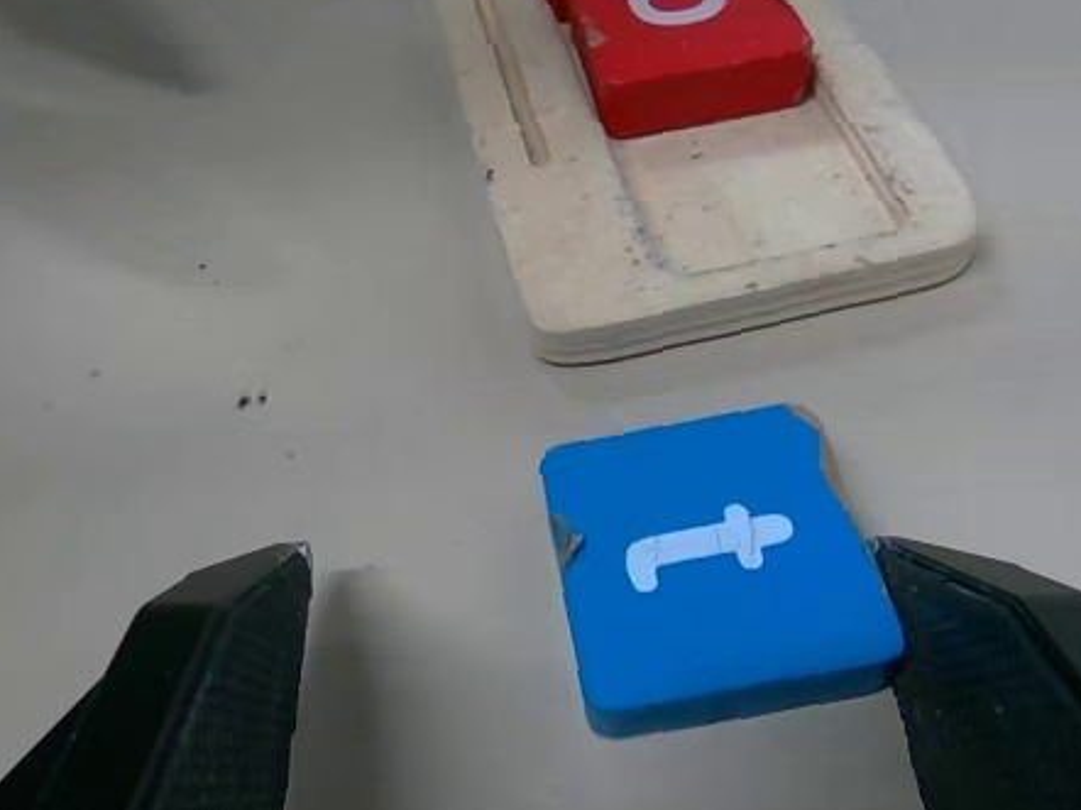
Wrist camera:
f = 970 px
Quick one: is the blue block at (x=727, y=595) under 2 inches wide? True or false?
true
